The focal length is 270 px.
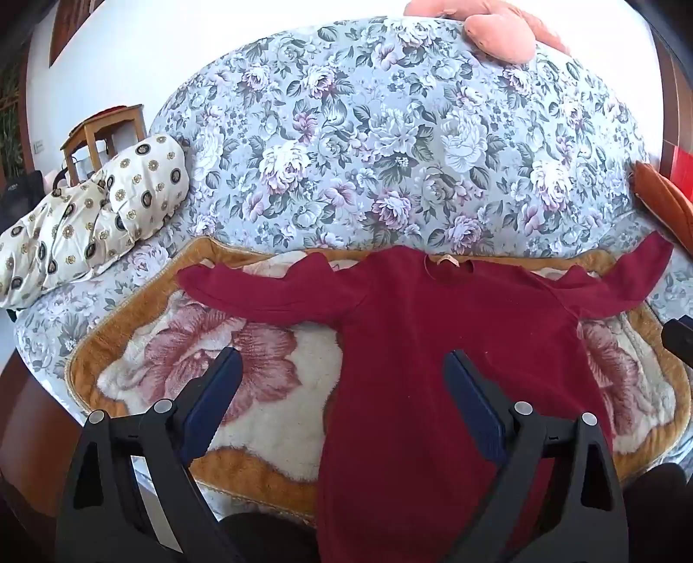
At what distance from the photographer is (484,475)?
17.6cm

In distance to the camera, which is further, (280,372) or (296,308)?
(296,308)

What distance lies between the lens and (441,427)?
22.3 centimetres

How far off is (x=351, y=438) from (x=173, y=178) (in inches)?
23.83

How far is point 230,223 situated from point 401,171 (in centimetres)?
40.0

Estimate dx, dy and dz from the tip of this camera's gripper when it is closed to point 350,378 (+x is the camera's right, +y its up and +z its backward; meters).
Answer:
(0.008, -0.072, -0.157)

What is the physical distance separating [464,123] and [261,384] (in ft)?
1.949

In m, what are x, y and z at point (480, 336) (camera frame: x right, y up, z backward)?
(0.179, -0.069, -0.309)

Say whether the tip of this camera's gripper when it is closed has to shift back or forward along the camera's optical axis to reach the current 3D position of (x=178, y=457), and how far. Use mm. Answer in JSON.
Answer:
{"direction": "back", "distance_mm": 82}

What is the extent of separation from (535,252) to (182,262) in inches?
30.59

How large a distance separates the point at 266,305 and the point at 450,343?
0.866 ft

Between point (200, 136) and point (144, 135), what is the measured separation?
1.790ft

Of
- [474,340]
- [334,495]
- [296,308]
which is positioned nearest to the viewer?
[334,495]

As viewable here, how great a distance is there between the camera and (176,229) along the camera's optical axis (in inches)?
21.76

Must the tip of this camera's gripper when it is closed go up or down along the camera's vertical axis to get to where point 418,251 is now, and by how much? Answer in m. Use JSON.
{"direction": "up", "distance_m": 0.095}

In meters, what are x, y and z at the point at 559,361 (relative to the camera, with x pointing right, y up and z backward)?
(0.280, -0.101, -0.249)

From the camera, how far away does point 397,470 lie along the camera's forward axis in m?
0.198

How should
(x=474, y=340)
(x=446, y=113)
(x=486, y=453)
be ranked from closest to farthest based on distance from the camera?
(x=486, y=453), (x=474, y=340), (x=446, y=113)

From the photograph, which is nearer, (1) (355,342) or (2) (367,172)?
(1) (355,342)

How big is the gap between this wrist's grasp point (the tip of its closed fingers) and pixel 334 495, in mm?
164

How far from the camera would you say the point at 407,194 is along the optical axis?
1.624 ft

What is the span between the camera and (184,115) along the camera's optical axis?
1.690 feet

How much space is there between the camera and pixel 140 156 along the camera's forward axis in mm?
392

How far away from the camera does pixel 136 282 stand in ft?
1.380

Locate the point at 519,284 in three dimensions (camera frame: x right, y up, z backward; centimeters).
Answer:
(29.4, -0.1, -37.5)

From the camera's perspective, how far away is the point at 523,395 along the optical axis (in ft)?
0.750
